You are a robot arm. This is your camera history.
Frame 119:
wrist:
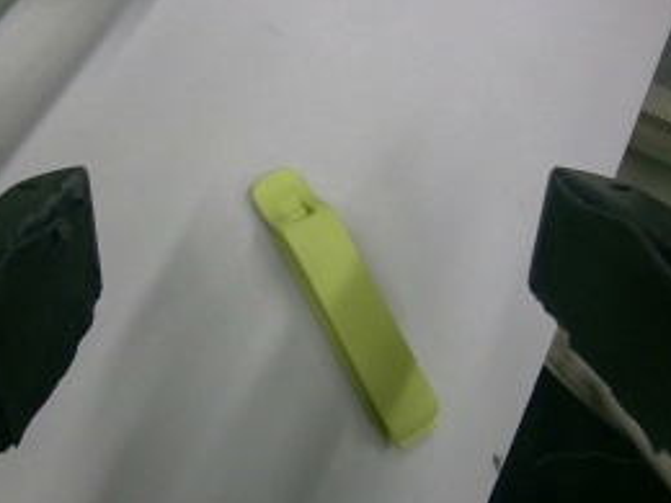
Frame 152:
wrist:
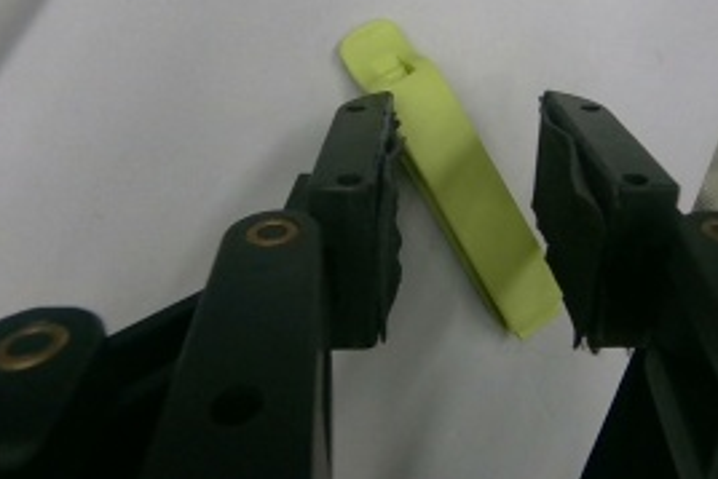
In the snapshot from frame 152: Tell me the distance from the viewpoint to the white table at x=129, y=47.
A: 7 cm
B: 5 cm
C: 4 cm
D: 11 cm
D

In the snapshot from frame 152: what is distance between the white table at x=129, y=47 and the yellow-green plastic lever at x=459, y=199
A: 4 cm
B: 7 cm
B

